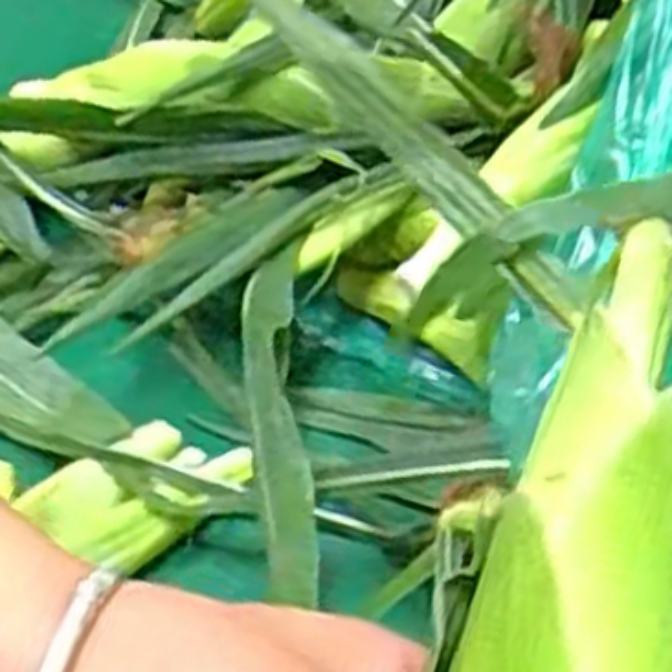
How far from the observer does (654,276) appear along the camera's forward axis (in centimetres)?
31.7

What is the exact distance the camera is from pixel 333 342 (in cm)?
68.7

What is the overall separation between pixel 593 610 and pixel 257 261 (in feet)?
1.294

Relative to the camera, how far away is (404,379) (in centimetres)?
66.2

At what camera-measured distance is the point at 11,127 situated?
734 mm

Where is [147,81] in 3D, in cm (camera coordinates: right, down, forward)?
(-10.1, -13.6, 69.7)

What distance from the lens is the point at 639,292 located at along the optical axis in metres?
0.316

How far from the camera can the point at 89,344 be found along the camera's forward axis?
26.40 inches

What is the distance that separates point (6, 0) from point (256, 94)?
16.56 inches

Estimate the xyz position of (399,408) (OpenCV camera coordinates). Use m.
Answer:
(0.031, 0.035, 0.648)

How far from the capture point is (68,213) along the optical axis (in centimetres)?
69.2

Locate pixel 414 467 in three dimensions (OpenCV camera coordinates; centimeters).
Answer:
(3.1, 5.1, 52.4)

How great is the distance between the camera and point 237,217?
2.199 feet

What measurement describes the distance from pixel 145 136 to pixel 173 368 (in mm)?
123

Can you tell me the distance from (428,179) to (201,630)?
5.52 inches

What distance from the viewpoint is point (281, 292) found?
0.621 metres

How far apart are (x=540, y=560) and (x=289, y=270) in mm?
371
